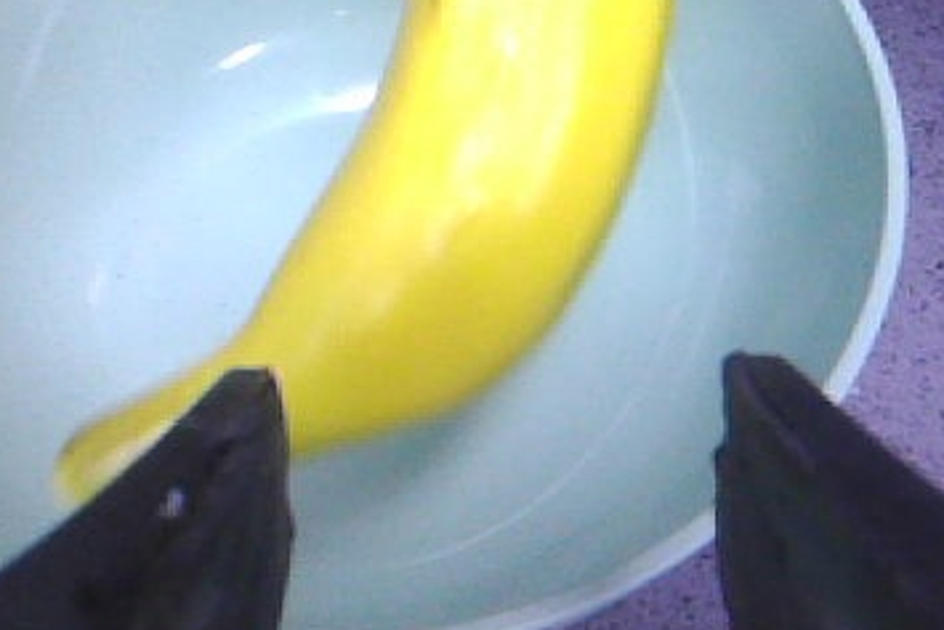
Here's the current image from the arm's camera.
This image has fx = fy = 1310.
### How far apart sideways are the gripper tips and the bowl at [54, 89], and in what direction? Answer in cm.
left 9.5

